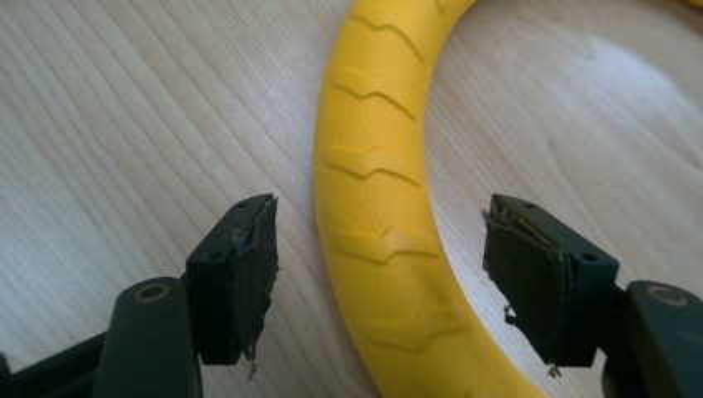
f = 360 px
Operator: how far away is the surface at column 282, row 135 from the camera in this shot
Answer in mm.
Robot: Depth: 157 mm.
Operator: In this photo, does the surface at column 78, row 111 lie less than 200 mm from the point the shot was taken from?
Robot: Yes.
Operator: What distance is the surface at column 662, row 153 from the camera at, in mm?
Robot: Looks like 171 mm.
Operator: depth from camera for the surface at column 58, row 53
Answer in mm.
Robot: Around 156 mm.
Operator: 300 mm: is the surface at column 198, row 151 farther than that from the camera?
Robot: No.
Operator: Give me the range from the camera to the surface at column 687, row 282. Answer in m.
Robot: It's 0.160 m away.
